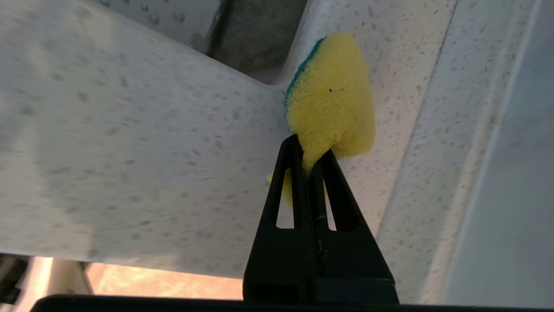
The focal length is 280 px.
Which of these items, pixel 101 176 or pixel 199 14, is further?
pixel 199 14

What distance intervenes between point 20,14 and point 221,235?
0.387ft

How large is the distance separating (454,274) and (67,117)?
8.18 inches

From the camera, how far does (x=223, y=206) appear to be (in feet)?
0.461

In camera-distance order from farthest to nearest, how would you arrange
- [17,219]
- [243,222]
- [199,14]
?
[199,14]
[243,222]
[17,219]

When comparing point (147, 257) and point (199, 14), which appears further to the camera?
point (199, 14)

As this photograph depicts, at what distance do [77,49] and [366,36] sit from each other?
151 mm

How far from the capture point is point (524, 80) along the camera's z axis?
0.516 feet

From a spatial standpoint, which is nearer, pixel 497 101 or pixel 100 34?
pixel 100 34

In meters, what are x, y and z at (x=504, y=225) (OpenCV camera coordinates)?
(0.120, 0.035, 0.146)

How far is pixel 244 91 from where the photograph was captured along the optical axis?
0.141 m

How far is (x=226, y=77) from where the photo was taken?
0.444ft

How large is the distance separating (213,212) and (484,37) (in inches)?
7.70

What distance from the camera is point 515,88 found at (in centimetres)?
16.0

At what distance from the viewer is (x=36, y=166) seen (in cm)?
10.4

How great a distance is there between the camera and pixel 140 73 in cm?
11.8

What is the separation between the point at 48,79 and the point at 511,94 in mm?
230

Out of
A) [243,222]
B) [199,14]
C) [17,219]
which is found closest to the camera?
[17,219]

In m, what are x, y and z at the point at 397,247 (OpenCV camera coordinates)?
(0.076, 0.056, 0.175)

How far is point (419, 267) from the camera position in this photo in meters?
0.161

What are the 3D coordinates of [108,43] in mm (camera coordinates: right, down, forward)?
(-68, -46, 112)

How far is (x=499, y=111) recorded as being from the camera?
16.3 centimetres

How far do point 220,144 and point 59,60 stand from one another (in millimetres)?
70
